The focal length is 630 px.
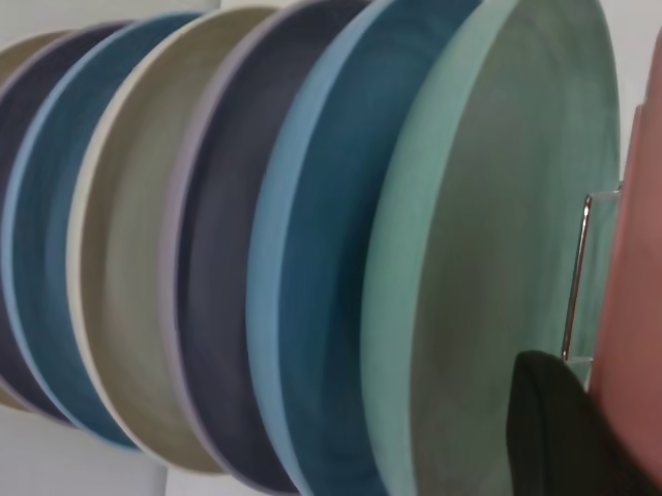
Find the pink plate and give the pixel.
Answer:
(639, 310)

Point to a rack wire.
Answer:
[576,279]

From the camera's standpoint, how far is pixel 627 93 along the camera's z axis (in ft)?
1.02

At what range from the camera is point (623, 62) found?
31.4 centimetres

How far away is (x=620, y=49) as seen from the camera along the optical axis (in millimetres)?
315

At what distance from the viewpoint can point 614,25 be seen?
0.32m

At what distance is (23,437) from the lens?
0.50 meters

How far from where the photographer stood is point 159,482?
437 mm
